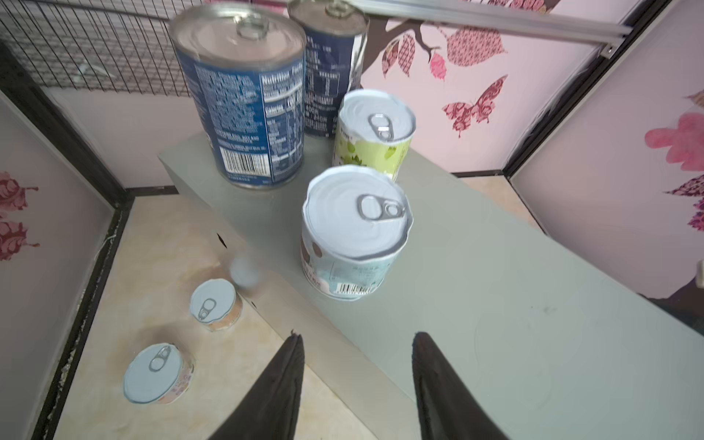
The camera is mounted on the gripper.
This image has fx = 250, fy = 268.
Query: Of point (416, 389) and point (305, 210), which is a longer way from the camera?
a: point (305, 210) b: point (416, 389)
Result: a: point (305, 210)
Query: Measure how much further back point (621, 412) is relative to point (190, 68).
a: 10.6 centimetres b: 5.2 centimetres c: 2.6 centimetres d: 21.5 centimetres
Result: c: 2.6 centimetres
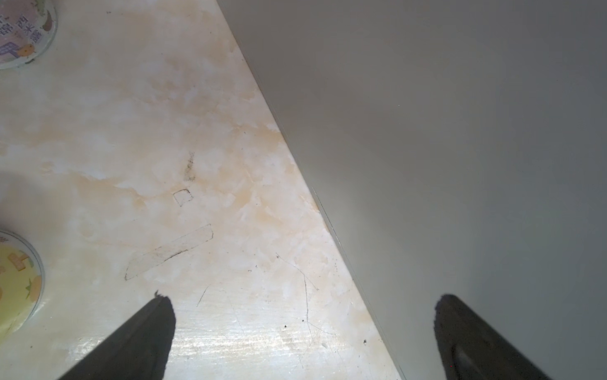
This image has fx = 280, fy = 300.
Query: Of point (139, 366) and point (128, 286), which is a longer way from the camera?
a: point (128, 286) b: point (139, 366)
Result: a: point (128, 286)
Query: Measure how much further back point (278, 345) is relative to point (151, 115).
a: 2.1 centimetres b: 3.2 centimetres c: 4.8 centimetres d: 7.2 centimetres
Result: c: 4.8 centimetres
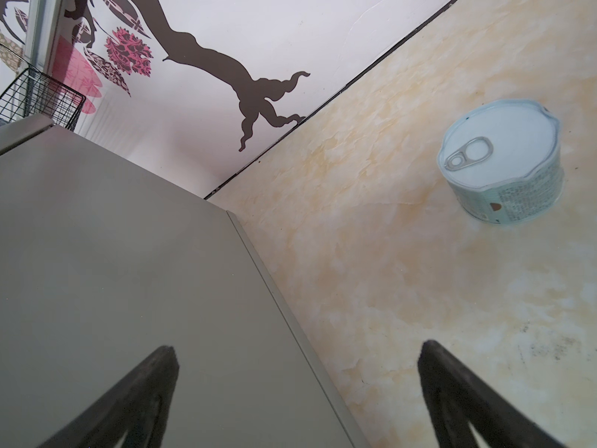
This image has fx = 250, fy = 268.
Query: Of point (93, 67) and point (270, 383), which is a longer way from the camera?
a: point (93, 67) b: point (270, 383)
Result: a: point (93, 67)
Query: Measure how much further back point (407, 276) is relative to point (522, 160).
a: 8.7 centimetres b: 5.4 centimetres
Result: a: 8.7 centimetres
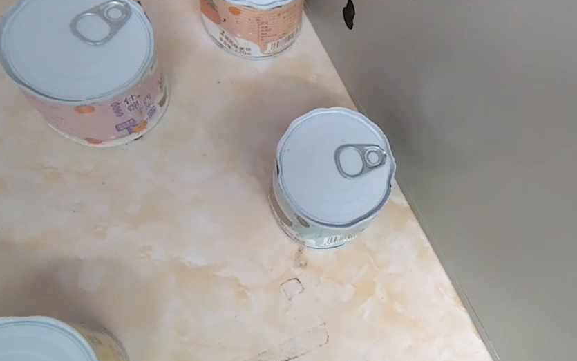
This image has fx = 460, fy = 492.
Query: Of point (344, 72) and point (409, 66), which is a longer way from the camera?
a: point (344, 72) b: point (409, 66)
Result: a: point (344, 72)
